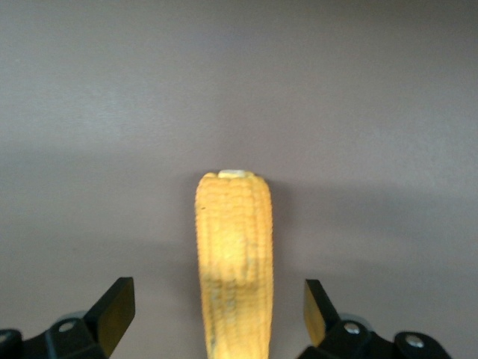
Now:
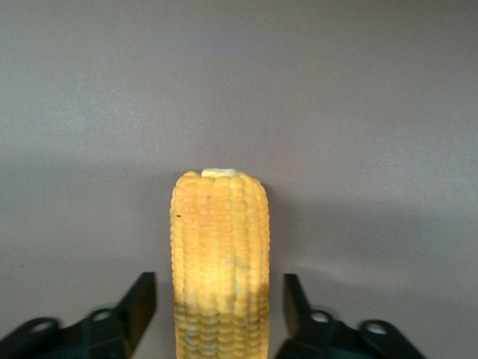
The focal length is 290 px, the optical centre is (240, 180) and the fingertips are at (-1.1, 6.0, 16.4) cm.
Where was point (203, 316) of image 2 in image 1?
[223, 281]
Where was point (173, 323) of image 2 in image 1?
[200, 289]
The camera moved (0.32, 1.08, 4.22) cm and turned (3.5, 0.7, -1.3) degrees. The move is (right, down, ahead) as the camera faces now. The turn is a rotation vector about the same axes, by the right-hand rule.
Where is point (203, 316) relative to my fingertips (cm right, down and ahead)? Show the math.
In image 1: (223, 281)
Lens distortion: small
Without the rotation = (223, 281) rotated by (-3.5, -0.7, 1.3) degrees = (216, 301)
Shift in y = 301 - 316 = -15 px
Pixels from centre = 301 - 180 = 121 px
Depth = (focal length * move down - pixels from centre * move ahead) / shift = (290 * 1.08 - 121 * 4.22) / (-15) = (313.2 - 510.62) / (-15) = -197.42 / (-15) = 13.2 cm
Right of the camera = (x - centre x) * depth / focal length = (203 - 240) * 13.2 / 290 = -1.7 cm
Down from the camera = (y - centre y) * depth / focal length = (316 - 180) * 13.2 / 290 = 6.2 cm
Offset = (right, down, depth) - fingertips = (-1.7, 6.2, 13.2) - (-1.1, 6.0, 16.4) = (-0.6, 0.2, -3.2) cm
Would closing now pinch that exact spot? maybe
